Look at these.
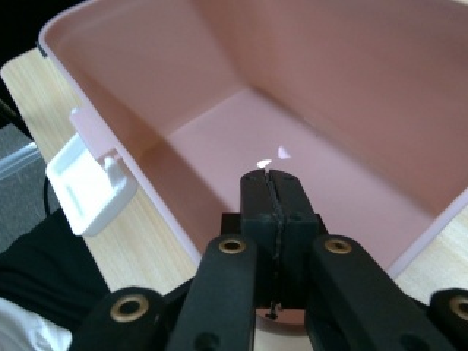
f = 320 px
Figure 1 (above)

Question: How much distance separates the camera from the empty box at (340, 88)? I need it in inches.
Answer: About 9.0 in.

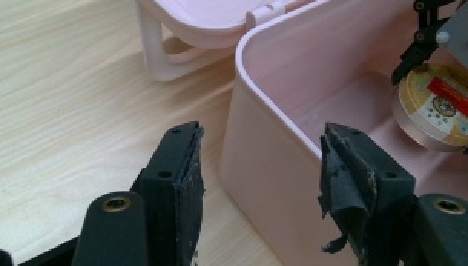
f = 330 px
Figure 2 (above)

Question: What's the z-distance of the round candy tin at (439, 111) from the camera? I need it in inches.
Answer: I'd say 9.5 in.

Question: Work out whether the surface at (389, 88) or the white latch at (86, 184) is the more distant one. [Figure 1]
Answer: The surface at (389, 88) is more distant.

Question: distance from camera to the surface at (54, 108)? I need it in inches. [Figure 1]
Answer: Depth: 13.5 in.

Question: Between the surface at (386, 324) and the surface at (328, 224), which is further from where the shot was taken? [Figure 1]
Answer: the surface at (328, 224)

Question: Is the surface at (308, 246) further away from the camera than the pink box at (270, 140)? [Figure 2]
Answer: Yep

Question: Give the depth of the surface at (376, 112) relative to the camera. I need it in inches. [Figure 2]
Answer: Roughly 12.0 in from the viewpoint.

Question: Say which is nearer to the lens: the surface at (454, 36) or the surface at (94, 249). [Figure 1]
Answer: The surface at (454, 36) is the nearer one.

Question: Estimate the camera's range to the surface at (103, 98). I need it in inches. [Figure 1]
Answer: Maybe 8.9 in.

